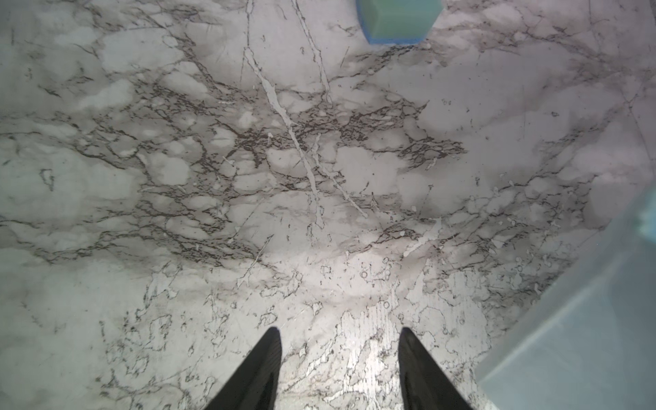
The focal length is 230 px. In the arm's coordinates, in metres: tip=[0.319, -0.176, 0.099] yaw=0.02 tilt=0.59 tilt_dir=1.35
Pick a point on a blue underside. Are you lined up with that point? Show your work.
Blue underside: pixel (406, 41)
Going straight down, the gripper lands at: (317, 291)
Offset right in the picture ≈ 0.082 m
Offset up in the picture ≈ 0.211 m
Picture right, in the arm's axes = (cos(yaw), sin(yaw)) = (cos(0.02), sin(0.02)) = (1.000, 0.020)
Picture up, in the arm's axes = (-sin(yaw), cos(yaw)) = (-0.020, 1.000)
Move = offset right × picture right + offset up × picture up = 0.082 × (1.000, 0.020) + 0.211 × (-0.020, 1.000) = (0.078, 0.213) m
New position = tip + move = (0.319, -0.176) + (0.078, 0.213) = (0.397, 0.037) m
Distance to move = √(0.078² + 0.213²) = 0.227 m
Lined up (within 0.02 m)? 0.227 ≥ 0.02, so no
